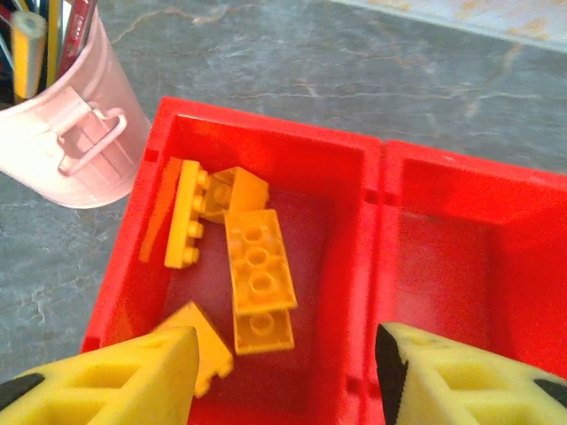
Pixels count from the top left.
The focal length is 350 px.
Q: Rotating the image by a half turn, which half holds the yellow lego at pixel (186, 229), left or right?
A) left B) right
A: B
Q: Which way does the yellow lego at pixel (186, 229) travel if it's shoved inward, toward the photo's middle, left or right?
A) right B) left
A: A
